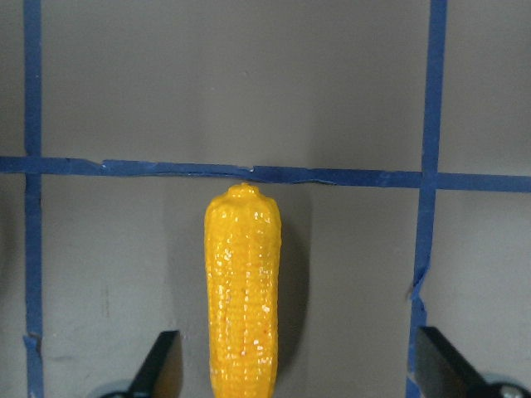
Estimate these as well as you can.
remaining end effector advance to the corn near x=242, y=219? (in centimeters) 4.0
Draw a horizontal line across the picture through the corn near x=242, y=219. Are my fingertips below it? yes
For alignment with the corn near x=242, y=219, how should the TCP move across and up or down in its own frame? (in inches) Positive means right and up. -1.0, 1.8
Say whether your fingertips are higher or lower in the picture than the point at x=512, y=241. lower
